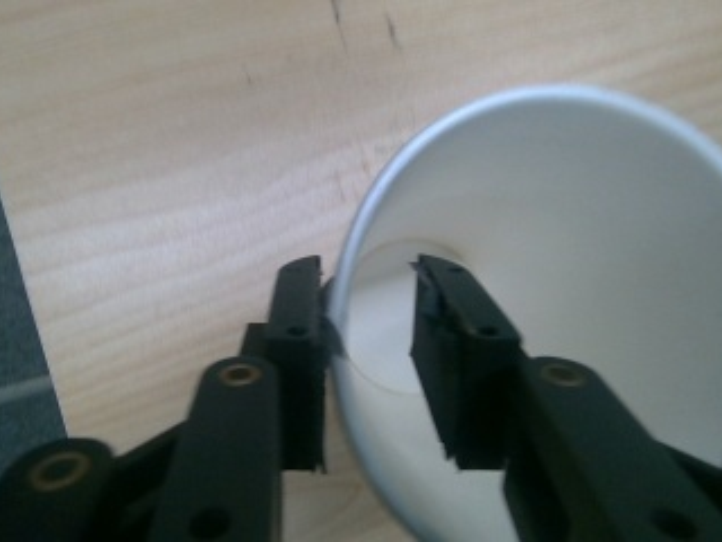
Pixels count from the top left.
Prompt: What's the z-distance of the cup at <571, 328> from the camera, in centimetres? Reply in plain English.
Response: Somewhere near 18.6 cm.

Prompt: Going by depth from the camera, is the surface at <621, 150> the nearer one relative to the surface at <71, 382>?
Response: yes

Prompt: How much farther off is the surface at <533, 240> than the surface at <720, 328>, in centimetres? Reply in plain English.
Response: Something like 4.9 cm.

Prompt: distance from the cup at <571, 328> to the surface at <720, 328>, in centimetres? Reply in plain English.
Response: That's roughly 5.5 cm.

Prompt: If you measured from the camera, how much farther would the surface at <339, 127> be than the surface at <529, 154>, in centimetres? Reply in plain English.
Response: The surface at <339, 127> is farther by 6.1 cm.

